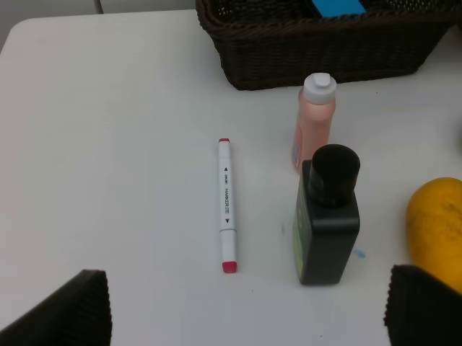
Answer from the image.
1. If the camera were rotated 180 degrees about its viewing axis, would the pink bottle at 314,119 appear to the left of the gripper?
yes
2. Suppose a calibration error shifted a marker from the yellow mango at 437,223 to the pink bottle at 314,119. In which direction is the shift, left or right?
left
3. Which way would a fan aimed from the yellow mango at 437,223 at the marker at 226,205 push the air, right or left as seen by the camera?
left
